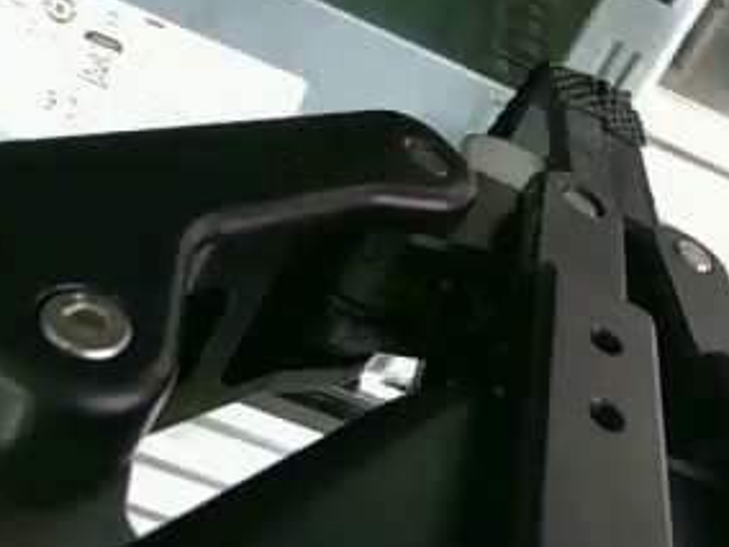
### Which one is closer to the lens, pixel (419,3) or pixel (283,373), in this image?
I'd say pixel (283,373).

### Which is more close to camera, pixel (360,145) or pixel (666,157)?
It looks like pixel (360,145) is nearer.

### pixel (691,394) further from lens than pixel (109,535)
Yes.

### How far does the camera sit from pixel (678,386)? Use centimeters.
Pixel (678,386) sits about 10.4 centimeters away.

